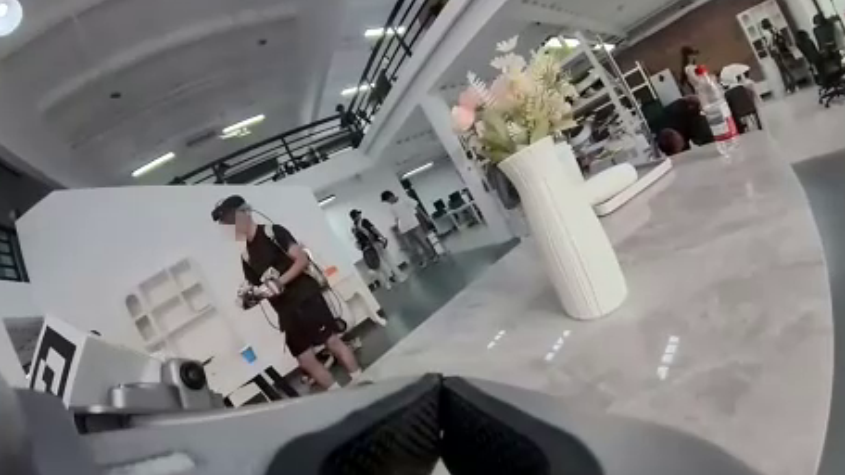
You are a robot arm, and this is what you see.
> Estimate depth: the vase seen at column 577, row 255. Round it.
Roughly 32 cm
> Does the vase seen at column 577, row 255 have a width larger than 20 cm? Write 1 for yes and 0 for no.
0
